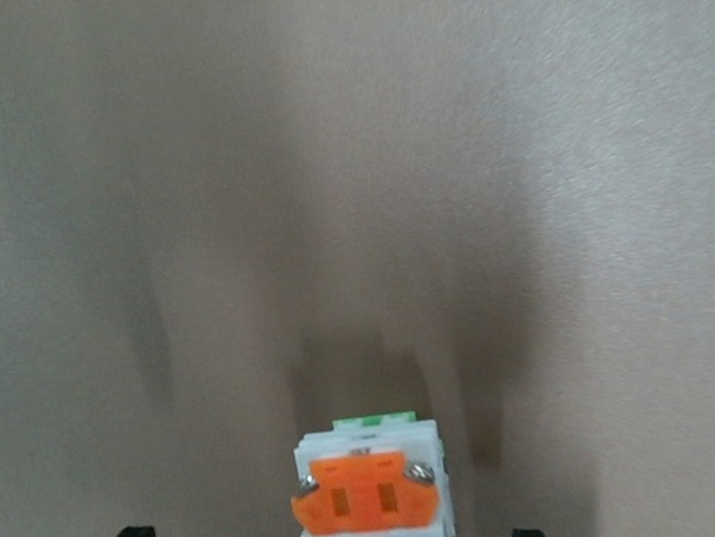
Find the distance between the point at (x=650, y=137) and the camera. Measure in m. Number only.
0.141
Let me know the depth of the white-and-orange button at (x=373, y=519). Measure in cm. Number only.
12.9
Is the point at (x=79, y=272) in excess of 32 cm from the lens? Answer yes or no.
no
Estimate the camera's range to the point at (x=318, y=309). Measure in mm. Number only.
160
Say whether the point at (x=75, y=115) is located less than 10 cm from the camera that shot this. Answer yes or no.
no
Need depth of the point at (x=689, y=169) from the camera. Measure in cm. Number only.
14.0
